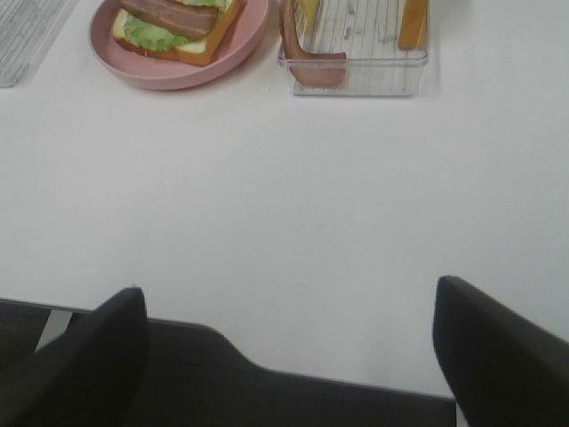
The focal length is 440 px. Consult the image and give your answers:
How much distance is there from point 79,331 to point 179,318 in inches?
10.19

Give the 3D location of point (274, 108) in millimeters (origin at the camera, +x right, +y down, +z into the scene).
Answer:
(-11, -88, 438)

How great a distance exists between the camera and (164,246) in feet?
1.229

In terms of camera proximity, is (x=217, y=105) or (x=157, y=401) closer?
(x=157, y=401)

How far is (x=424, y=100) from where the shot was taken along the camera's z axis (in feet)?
1.363

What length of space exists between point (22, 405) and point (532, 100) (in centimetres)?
43.4

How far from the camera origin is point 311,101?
43.5cm

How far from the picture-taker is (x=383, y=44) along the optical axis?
46.0 cm

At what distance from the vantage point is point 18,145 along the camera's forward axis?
1.512 ft

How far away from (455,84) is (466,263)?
0.181m

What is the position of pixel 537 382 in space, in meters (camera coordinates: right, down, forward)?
(0.043, 0.031, 0.076)

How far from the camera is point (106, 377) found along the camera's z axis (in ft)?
0.309

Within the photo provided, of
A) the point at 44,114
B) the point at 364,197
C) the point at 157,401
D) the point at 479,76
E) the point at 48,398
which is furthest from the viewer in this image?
the point at 44,114

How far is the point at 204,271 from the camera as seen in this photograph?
1.174 feet

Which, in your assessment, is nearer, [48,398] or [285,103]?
[48,398]

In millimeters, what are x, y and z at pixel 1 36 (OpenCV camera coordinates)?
(-360, -205, 569)

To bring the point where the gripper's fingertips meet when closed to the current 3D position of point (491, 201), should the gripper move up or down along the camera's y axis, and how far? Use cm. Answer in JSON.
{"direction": "up", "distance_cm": 2.8}

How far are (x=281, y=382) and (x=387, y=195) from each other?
16.7 centimetres

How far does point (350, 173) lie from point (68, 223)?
25.6 cm

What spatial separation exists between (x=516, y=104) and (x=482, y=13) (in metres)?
0.125

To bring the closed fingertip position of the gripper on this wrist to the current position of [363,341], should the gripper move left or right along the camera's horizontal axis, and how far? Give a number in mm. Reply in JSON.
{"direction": "right", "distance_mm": 55}

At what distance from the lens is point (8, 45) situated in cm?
55.5

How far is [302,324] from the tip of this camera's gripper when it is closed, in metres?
0.215

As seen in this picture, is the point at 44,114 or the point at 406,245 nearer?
the point at 406,245

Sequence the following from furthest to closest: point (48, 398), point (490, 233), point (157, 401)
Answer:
point (490, 233), point (157, 401), point (48, 398)

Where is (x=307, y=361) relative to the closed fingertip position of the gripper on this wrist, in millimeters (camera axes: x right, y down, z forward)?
(15, 83, 192)

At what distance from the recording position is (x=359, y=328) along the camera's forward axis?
0.318 metres
